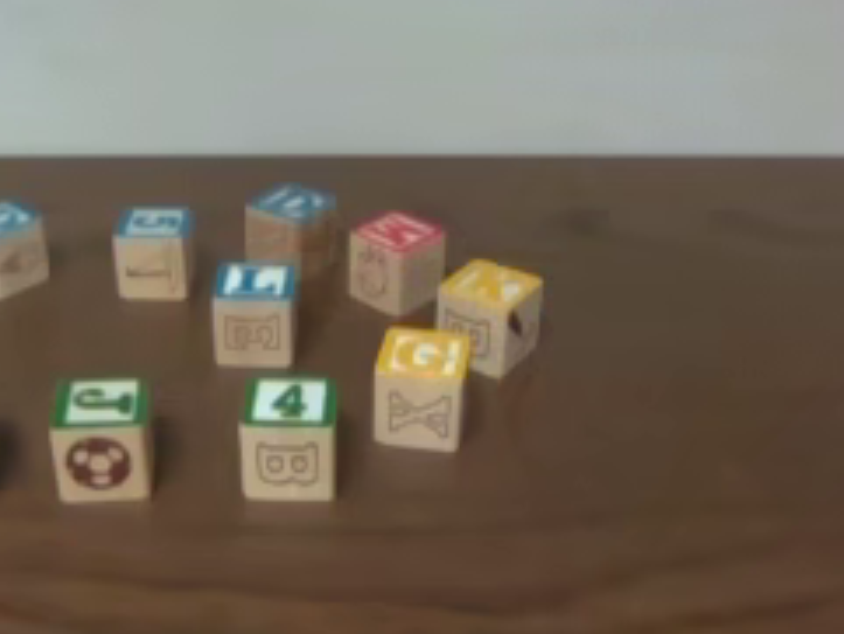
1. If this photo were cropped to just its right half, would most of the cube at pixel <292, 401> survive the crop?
no
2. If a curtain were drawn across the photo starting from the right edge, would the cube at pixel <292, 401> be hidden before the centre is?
no
